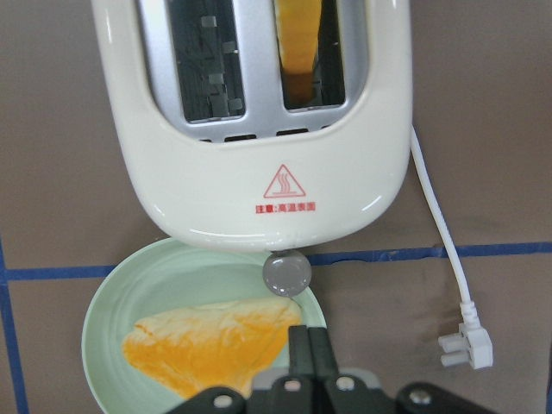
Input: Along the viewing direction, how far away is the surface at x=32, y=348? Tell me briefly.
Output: Depth: 13.5 inches.
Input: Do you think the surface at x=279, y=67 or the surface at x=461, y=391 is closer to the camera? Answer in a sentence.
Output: The surface at x=279, y=67 is nearer the lens.
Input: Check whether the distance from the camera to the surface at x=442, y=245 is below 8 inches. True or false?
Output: False.
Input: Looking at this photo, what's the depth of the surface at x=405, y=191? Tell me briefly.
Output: Close to 12.8 inches.
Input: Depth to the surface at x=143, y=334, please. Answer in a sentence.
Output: It's 12.2 inches away.
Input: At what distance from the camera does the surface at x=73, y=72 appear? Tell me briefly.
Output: Depth: 12.2 inches.
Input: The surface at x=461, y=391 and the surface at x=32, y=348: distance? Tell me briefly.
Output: roughly 14.9 inches
